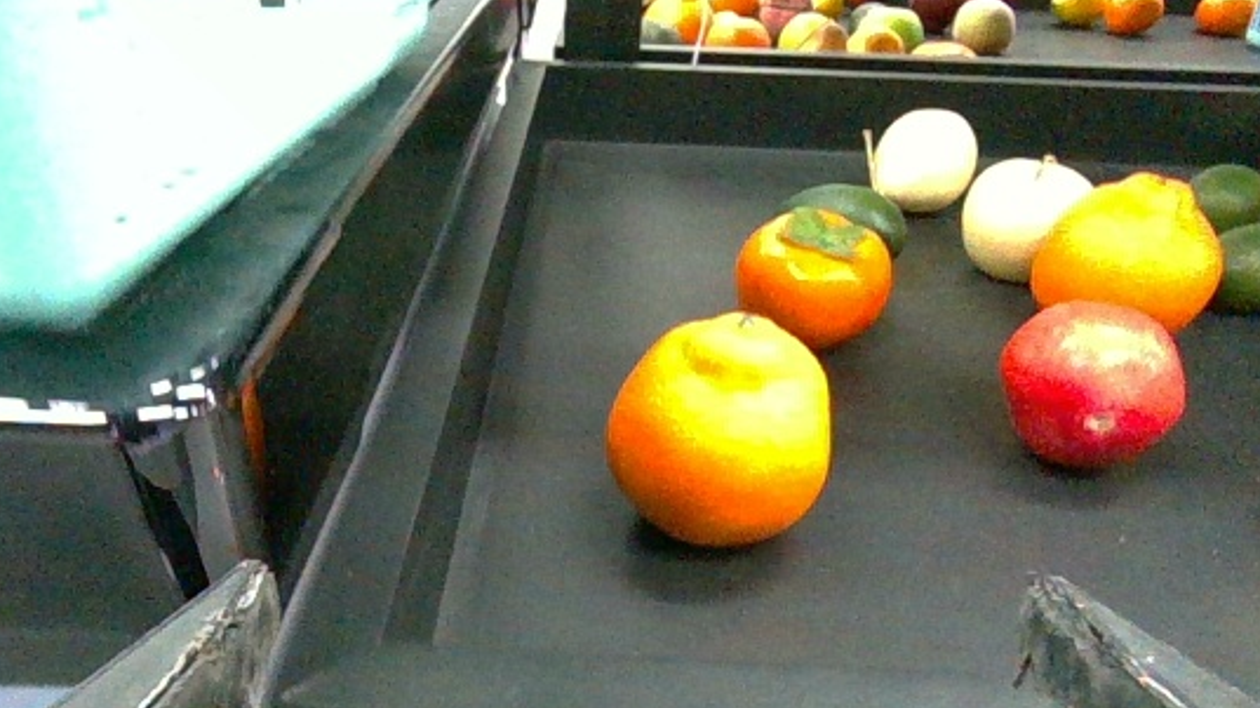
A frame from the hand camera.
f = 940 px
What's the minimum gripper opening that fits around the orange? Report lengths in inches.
Around 3.4in.

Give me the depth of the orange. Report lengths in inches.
Around 13.6in.

